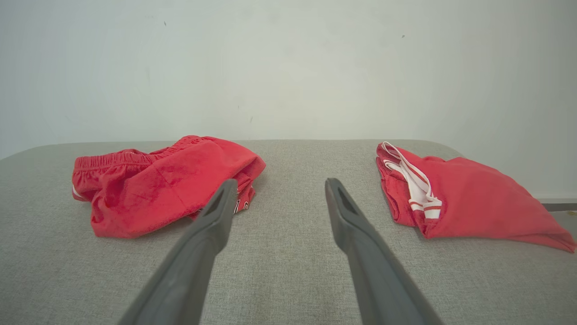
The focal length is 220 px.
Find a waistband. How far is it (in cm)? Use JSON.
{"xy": [127, 157], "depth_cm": 25.4}
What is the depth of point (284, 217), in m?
0.27
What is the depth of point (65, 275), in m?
0.21
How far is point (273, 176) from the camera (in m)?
0.34
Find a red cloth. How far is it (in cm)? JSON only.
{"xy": [145, 188], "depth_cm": 24.4}
